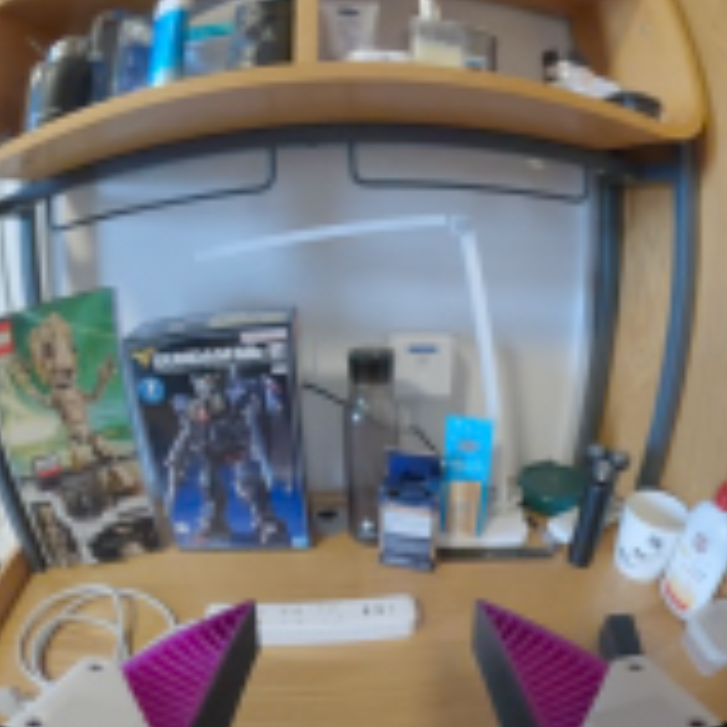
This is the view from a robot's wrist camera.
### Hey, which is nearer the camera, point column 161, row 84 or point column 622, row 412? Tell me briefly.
Point column 161, row 84, it seems.

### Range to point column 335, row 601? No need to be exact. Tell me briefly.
428 millimetres or so.

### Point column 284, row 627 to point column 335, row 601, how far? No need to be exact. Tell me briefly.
Looks like 64 millimetres.

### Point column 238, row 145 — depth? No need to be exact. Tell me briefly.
About 450 millimetres.

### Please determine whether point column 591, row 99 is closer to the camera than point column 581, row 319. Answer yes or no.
yes

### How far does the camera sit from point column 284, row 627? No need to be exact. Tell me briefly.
Looks like 394 millimetres.

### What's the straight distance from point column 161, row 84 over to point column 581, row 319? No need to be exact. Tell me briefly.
Approximately 662 millimetres.

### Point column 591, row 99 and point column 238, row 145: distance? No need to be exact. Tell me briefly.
Estimated: 371 millimetres.

